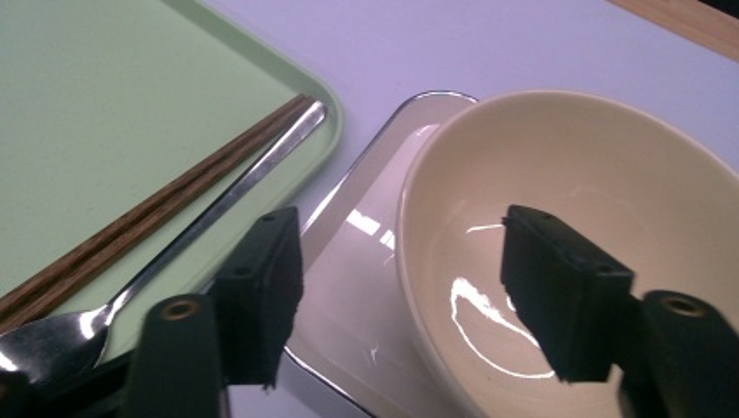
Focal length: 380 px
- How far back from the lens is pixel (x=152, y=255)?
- Roughly 160 mm.
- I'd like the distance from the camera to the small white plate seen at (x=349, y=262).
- Roughly 167 mm.
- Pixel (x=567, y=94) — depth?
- Roughly 130 mm.
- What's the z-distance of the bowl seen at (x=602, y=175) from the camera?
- Roughly 146 mm.
